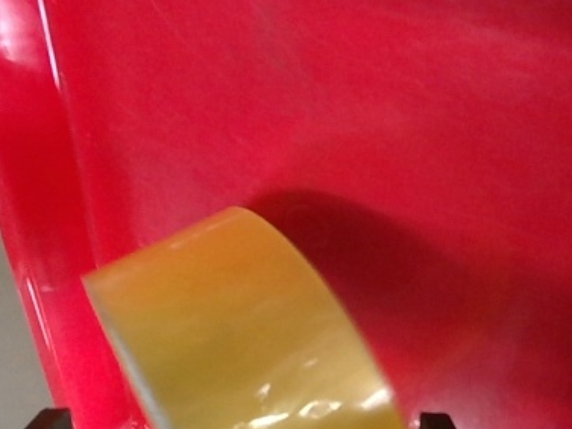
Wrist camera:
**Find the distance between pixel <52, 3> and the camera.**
20.9 centimetres

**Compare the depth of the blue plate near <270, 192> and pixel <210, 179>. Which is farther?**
no blue plate in view

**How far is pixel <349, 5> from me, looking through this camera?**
15.2 centimetres

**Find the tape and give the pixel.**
<257, 378>

